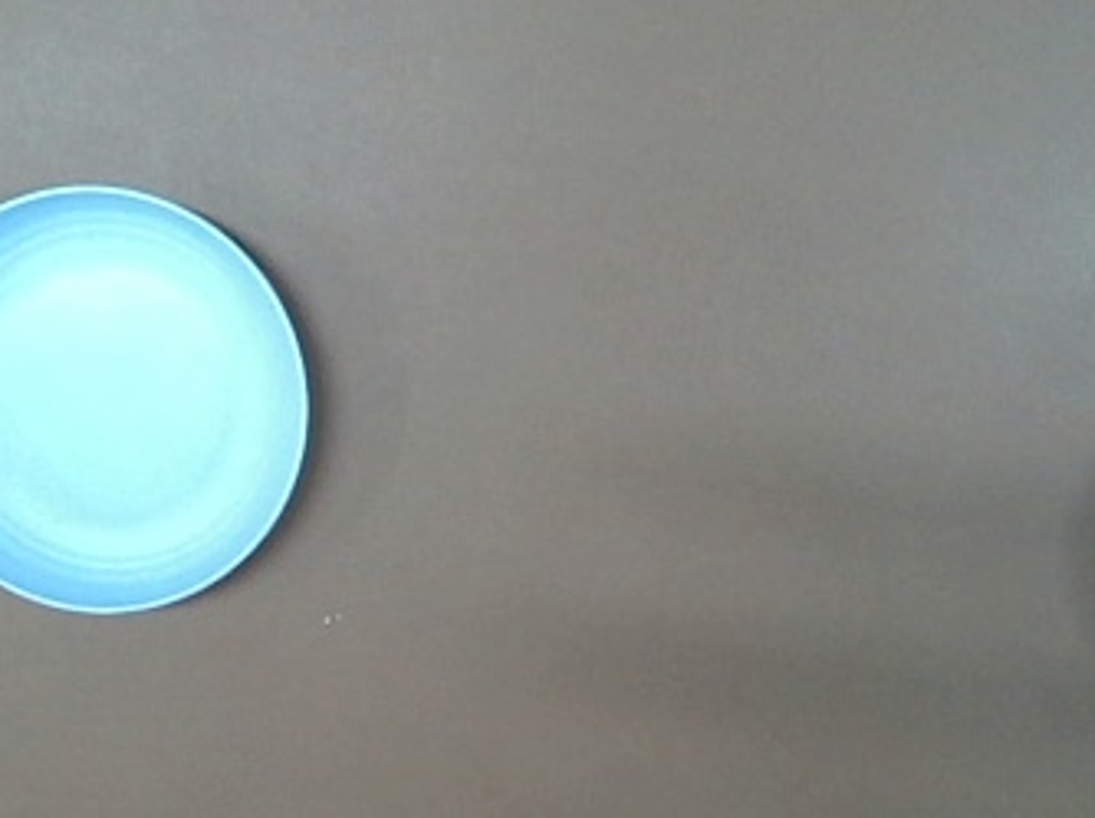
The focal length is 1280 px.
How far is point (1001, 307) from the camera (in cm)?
59.3
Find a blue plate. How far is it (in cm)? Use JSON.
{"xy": [93, 363], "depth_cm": 60.6}
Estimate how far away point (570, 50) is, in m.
0.581
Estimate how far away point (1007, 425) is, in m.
0.601
